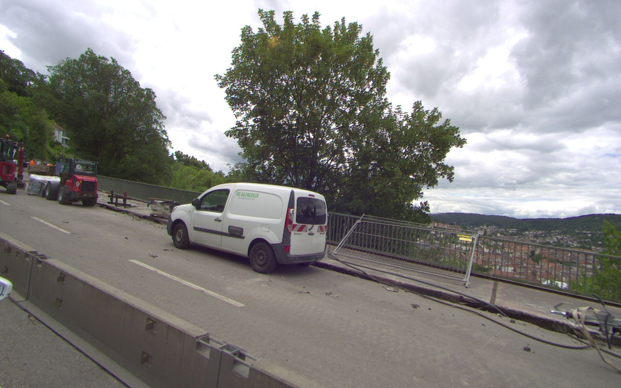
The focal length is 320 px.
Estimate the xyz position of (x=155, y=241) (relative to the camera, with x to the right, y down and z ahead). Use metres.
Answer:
(-4.18, 0.99, 8.54)

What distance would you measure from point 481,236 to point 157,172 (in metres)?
38.7

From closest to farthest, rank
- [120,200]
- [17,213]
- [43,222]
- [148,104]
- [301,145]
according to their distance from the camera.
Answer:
[43,222] < [17,213] < [301,145] < [120,200] < [148,104]

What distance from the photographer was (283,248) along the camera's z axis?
630 cm

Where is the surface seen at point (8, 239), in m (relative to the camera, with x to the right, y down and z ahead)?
(-6.11, 0.71, 6.43)

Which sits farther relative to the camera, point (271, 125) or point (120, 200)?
point (120, 200)

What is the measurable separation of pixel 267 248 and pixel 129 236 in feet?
15.3

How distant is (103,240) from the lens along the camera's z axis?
7.67 meters

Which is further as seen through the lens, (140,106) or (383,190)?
(140,106)

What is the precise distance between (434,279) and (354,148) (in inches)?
337

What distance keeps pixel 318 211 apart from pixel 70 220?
324 inches

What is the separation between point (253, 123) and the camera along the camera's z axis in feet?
46.0

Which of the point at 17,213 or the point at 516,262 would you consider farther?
the point at 17,213

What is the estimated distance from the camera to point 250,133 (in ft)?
54.9

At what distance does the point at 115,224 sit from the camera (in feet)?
34.3

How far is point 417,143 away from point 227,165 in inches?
333

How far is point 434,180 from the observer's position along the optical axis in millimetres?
12450

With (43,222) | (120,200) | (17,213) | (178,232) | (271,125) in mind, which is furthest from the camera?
(120,200)

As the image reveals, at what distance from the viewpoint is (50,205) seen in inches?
527

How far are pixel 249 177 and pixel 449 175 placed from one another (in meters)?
9.17

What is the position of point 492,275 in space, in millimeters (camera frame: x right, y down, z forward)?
(4742, 1854, 8391)

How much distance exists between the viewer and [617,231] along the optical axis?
14.3 m

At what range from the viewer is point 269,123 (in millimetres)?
11822
